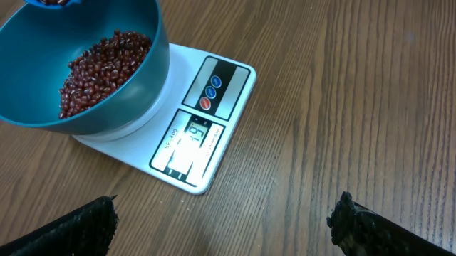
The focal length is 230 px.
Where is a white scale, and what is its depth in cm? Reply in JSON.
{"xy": [172, 143], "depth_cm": 23.6}
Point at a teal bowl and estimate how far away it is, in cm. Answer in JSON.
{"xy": [46, 35], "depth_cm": 24.7}
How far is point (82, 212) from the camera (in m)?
0.077
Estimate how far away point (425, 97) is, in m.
0.231
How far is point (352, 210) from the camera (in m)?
0.087
